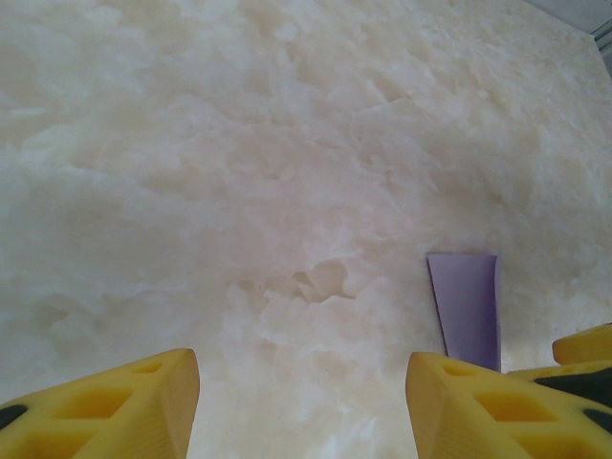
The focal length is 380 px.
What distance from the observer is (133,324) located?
7.35 inches

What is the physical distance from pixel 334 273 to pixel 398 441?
11.0 centimetres

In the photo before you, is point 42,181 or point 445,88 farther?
point 445,88

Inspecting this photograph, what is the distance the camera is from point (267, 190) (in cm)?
24.7

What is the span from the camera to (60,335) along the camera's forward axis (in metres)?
0.172

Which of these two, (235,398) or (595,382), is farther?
(235,398)

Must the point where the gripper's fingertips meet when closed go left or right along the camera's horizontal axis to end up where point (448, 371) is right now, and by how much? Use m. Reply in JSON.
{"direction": "right", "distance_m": 0.031}

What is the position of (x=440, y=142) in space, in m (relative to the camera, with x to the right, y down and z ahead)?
(0.130, -0.083, 0.347)

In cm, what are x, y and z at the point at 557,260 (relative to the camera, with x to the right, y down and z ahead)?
(25.6, 2.8, 37.0)

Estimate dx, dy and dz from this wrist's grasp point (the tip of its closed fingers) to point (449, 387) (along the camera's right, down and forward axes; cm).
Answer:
(2.8, -0.5, -2.2)

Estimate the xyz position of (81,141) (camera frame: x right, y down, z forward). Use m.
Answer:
(-0.119, -0.050, 0.204)

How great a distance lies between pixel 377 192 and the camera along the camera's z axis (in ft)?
0.952

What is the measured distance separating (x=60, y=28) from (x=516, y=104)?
1.491 ft

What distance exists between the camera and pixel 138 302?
0.191m

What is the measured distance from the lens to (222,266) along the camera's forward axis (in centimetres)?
21.7

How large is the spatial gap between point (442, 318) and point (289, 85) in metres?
0.209

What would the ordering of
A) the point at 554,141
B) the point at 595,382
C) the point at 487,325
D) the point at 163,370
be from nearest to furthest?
the point at 163,370
the point at 595,382
the point at 487,325
the point at 554,141

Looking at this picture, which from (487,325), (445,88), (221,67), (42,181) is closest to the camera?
(42,181)

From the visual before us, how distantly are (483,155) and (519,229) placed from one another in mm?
81

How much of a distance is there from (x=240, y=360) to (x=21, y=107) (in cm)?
17.8

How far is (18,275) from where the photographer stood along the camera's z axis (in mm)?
172

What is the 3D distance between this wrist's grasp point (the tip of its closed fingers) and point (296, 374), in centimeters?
13.0

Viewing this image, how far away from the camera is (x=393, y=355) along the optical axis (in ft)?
0.816

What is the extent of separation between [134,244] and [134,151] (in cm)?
5.6

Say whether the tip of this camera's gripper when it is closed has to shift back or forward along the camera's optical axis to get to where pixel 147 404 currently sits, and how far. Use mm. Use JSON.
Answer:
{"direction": "back", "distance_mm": 28}

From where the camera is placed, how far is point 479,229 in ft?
1.089
